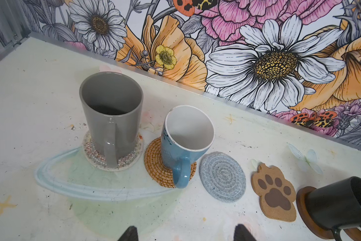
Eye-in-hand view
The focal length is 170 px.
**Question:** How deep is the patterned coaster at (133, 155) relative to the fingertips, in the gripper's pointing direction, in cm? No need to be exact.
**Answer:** approximately 21 cm

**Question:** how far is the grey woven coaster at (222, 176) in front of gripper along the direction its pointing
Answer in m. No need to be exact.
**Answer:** approximately 0.22 m

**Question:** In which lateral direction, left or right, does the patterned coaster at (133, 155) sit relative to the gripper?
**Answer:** left

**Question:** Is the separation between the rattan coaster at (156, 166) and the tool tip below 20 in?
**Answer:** yep

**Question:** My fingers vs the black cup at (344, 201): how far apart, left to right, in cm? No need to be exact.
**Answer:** right by 30 cm

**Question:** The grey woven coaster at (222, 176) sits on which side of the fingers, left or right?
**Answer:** right

